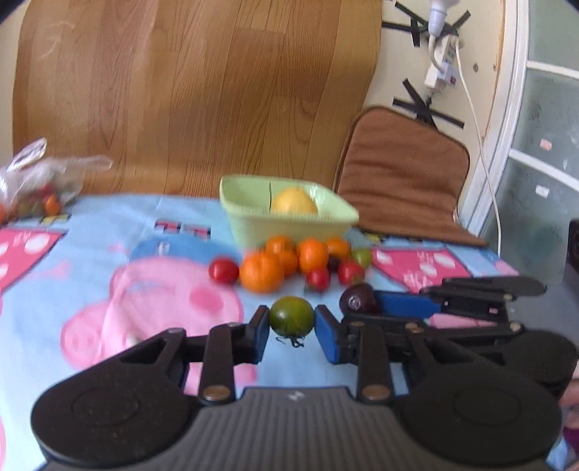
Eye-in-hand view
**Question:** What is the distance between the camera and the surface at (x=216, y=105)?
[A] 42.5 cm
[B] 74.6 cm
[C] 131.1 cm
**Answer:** [A]

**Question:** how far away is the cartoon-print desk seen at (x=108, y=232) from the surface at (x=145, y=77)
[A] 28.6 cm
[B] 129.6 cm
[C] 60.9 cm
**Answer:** [A]

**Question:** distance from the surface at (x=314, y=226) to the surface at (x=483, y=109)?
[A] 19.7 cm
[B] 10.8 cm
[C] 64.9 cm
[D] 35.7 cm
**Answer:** [C]

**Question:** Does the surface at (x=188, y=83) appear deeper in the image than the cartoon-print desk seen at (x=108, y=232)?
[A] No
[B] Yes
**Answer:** [B]

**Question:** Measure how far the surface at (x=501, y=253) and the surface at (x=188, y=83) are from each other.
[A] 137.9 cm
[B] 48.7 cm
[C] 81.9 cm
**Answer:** [C]

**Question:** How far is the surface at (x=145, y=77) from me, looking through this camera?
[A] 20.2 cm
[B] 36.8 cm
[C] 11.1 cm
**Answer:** [B]

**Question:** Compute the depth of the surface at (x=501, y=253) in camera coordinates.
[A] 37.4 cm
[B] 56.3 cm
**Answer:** [B]

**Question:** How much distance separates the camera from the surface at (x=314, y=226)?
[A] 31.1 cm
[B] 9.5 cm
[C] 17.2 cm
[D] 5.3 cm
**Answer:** [A]

